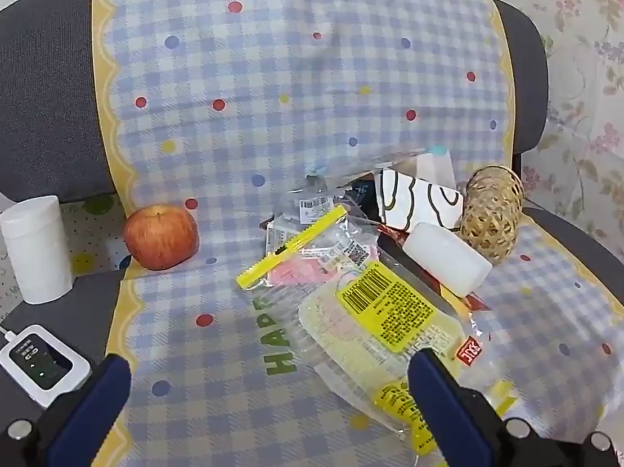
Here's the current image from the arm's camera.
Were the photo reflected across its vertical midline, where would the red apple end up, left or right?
right
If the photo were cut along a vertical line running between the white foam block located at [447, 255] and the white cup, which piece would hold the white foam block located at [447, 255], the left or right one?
right
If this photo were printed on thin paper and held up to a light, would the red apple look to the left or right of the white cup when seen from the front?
right
